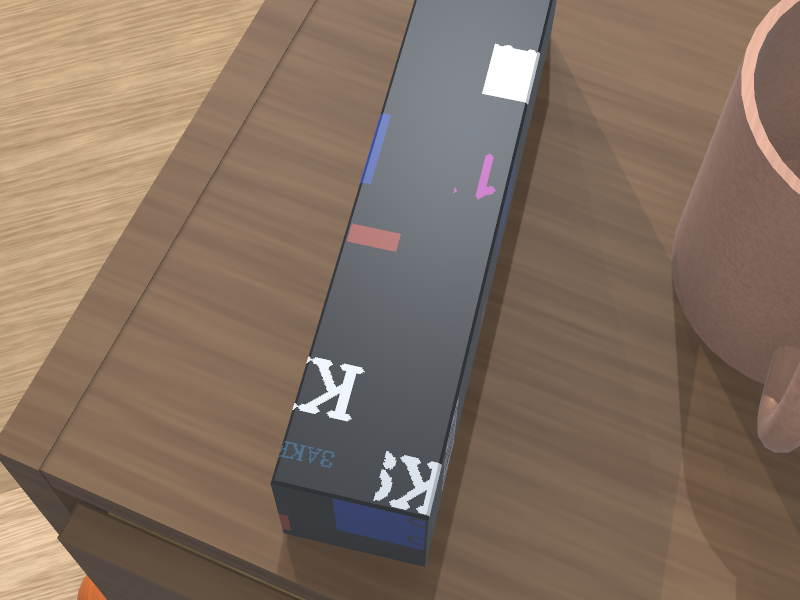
> Is the point at <246, 374> more remote from the camera than the point at <133, 189>? Write 1 for yes and 0 for no.
0
> How far apart, point to point, are the box located at <413, 281> and the point at <205, 50>, in millimetres?
1938
> Which one's nearer, the point at <205, 50> or the box located at <413, 281>?
box located at <413, 281>
> distance from camera to the point at <701, 180>, in millimetres?
354
> Any idea how far the point at <353, 523> is from the point at <133, 189>, in millimetres?
1816
> Tell me the distance from the camera to the point at <35, 292>. Give it in millimetres.
2002
